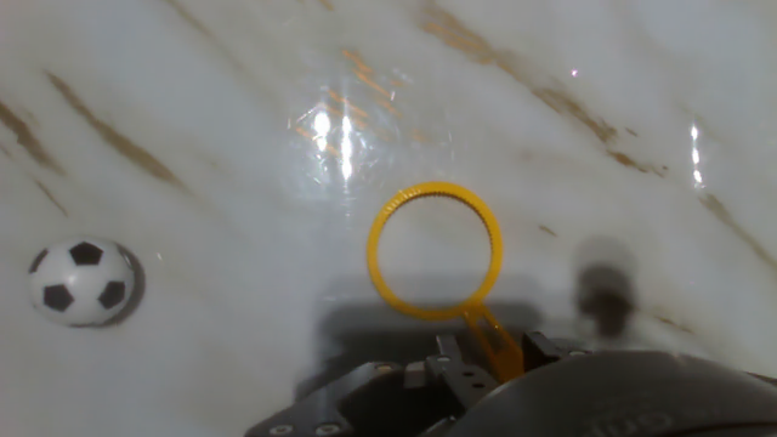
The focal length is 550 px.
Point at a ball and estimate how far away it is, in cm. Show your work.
Position in the image: (81, 274)
Edge pixels: (81, 237), (81, 325)
Size in pixels = 325 − 237 = 88 px
Actual size ≈ 3.2 cm
Distance = focal length × actual size / size in pixels = 550 × 3.2 / 88 = 20.0 cm
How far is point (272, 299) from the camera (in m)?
0.234
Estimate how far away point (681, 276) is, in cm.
24.9
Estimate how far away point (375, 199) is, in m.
0.238
